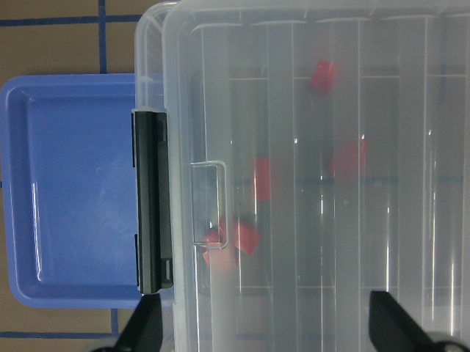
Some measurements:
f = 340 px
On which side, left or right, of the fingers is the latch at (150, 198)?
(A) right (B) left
B
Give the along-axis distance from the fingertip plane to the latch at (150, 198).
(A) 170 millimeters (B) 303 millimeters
A
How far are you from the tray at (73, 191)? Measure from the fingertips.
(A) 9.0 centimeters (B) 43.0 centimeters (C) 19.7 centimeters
B
